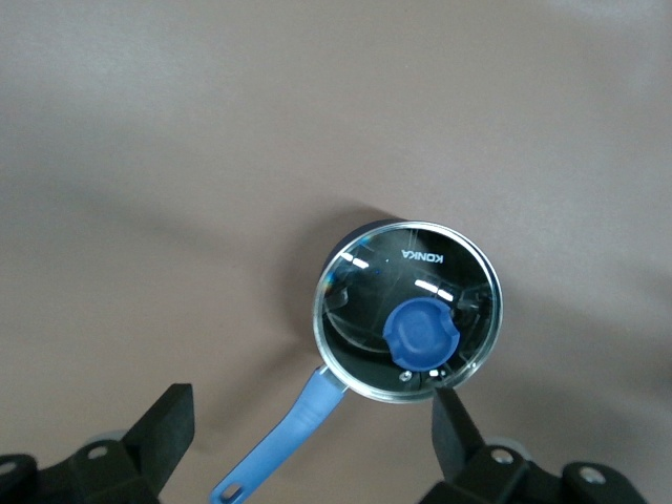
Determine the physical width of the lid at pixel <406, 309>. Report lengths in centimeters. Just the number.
16.7

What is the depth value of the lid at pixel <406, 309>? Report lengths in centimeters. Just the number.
31.5

